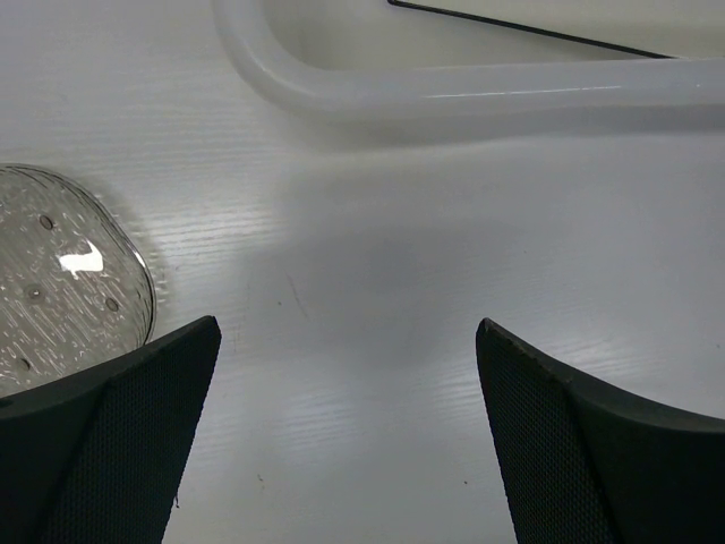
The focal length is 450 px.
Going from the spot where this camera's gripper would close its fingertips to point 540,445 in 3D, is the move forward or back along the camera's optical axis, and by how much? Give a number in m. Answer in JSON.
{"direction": "back", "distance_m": 0.056}

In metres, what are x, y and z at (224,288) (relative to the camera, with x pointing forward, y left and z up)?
(0.289, 0.089, -0.008)

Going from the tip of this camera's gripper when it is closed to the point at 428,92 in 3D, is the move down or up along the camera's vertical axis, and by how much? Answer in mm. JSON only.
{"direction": "up", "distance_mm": 89}

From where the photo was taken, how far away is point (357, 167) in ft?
0.961

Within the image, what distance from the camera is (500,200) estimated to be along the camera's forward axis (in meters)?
0.311

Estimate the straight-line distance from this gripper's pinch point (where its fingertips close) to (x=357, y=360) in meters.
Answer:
0.164

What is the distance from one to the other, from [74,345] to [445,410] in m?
0.252

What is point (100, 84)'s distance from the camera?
0.864 ft

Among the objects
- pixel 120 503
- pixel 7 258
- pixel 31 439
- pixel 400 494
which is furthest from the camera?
pixel 400 494

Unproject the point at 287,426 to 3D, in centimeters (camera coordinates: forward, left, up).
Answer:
(30.6, 5.2, -10.4)

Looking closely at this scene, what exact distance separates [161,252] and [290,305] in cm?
8.8

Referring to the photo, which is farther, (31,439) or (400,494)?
(400,494)

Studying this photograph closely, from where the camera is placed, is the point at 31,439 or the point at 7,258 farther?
the point at 7,258

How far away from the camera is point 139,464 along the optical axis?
0.097 metres

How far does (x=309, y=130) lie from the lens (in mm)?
285

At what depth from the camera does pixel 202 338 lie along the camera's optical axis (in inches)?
5.27

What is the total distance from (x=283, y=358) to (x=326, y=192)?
11.5 cm

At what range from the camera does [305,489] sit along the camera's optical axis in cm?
31.3

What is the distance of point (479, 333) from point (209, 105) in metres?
0.224

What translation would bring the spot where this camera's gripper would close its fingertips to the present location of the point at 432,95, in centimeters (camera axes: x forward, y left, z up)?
(2.5, -3.3, 8.8)

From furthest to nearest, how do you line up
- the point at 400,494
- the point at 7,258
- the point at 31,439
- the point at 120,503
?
the point at 400,494, the point at 7,258, the point at 120,503, the point at 31,439

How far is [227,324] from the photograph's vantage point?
0.957ft

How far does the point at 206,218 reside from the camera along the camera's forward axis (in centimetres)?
28.2

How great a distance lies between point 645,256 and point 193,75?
34.2 centimetres

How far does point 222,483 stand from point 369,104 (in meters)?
0.265

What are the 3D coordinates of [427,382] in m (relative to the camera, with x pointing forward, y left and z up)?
(0.318, -0.046, -0.076)

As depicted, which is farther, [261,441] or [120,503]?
[261,441]
